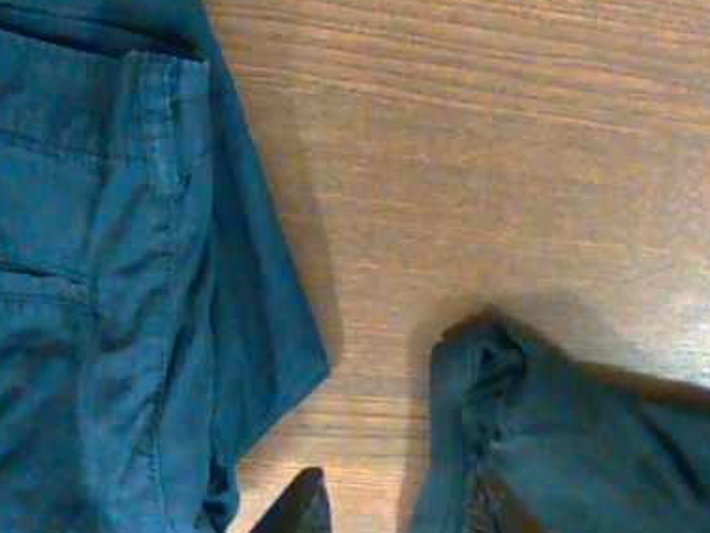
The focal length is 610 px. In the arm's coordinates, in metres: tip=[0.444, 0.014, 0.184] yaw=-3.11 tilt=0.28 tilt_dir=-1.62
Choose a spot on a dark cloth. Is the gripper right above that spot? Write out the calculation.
Dark cloth: at (61, 348)
Going straight down, the gripper lands at: (392, 284)
Gap right in the picture ≈ -0.146 m
Gap up in the picture ≈ -0.025 m
Picture right, in the arm's axes = (cos(yaw), sin(yaw)) = (cos(-3.11), sin(-3.11)) = (-1.000, -0.032)
Picture up, in the arm's axes = (-sin(yaw), cos(yaw)) = (0.032, -1.000)
Move = gap right * picture right + gap up * picture up = -0.146 * (-1.000, -0.032) + (-0.025) * (0.032, -1.000) = (0.145, 0.030) m
Goal = tip + move = (0.444, 0.014) + (0.145, 0.030) = (0.589, 0.044) m
Distance to move = sqrt(0.145^2 + 0.030^2) = 0.148 m
Lined up (within 0.02 m)? 0.148 >= 0.02, so no
